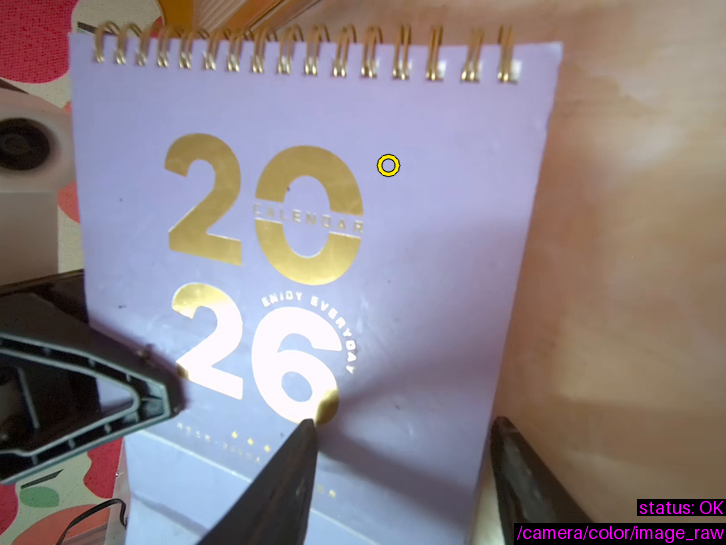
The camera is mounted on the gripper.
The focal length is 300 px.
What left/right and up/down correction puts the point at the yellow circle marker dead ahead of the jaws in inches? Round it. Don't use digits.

Left zero inches and up three inches.

